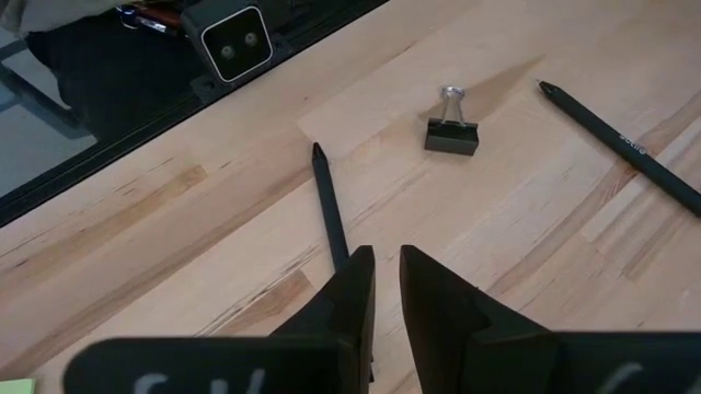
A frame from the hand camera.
Input: Teleop here — fingers closer to the black pen near (633, 153) or the black binder clip?
Output: Closer one's the black binder clip.
